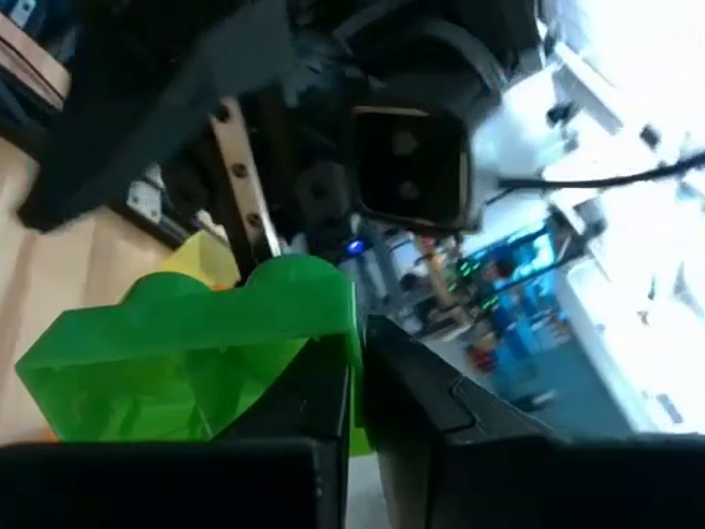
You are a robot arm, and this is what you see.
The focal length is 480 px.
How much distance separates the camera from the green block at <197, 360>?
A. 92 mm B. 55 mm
A. 92 mm
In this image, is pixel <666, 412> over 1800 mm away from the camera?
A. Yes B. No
A. Yes
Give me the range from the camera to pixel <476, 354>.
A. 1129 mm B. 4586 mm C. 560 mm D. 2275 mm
B. 4586 mm
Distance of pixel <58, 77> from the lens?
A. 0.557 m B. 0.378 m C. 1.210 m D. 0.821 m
A. 0.557 m
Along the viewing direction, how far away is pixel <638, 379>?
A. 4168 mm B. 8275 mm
A. 4168 mm
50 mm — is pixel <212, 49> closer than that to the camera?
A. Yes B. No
B. No
